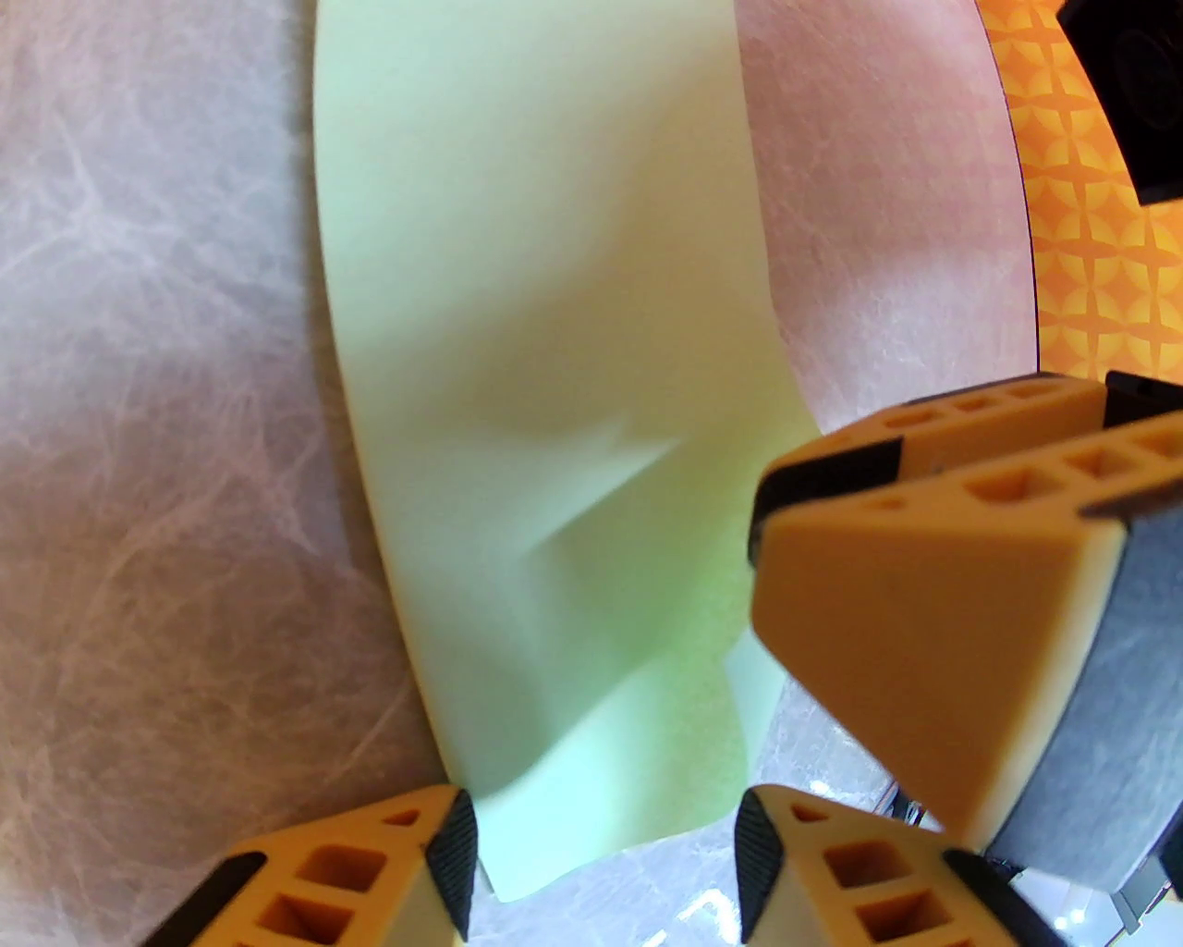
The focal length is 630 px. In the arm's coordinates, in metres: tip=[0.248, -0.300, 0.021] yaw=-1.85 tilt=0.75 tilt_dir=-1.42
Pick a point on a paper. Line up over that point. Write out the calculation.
Paper: at (573, 392)
Going straight down, the gripper lands at: (509, 752)
Offset right in the picture ≈ 0.013 m
Offset up in the picture ≈ 0.060 m
Picture right, in the arm's axes = (cos(yaw), sin(yaw)) = (cos(-1.85), sin(-1.85)) = (-0.276, -0.961)
Picture up, in the arm's axes = (-sin(yaw), cos(yaw)) = (0.961, -0.276)
Move = offset right × picture right + offset up × picture up = 0.013 × (-0.276, -0.961) + 0.060 × (0.961, -0.276) = (0.054, -0.029) m
New position = tip + move = (0.248, -0.300) + (0.054, -0.029) = (0.302, -0.329) m
Distance to move = √(0.054² + (-0.029)²) = 0.061 m
Lined up before the move (within 0.02 m)? 0.061 ≥ 0.02, so no
